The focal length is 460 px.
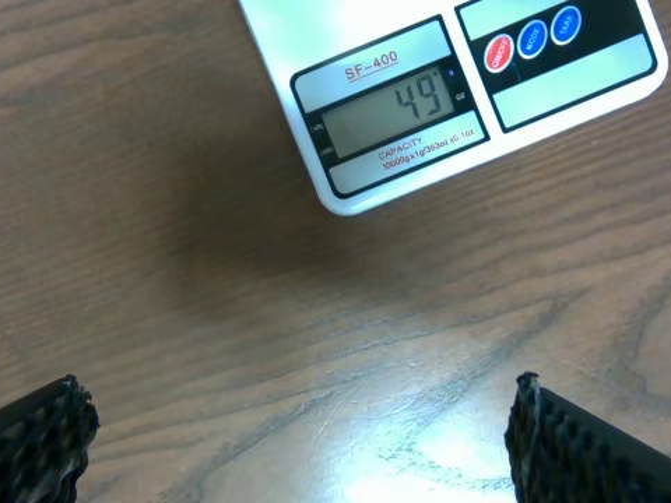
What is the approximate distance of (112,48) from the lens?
205 millimetres

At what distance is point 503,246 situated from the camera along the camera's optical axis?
20.0 cm

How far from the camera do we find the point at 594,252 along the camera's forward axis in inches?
7.90

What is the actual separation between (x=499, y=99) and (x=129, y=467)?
221 millimetres

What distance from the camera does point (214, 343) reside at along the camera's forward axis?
0.640ft

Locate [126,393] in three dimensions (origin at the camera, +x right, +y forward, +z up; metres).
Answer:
(-0.092, 0.193, -0.063)

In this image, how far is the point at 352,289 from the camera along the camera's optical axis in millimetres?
198

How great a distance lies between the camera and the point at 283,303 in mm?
197

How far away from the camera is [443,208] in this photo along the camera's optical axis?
0.20 metres

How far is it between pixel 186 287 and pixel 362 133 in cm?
10.1

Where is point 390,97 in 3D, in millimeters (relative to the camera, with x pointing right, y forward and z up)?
(22, 187, 63)

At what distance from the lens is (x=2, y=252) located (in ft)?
0.65

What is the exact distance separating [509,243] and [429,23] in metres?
0.10

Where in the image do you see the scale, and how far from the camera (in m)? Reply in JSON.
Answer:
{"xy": [580, 77], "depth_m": 0.190}

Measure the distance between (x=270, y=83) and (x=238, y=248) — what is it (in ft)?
0.25
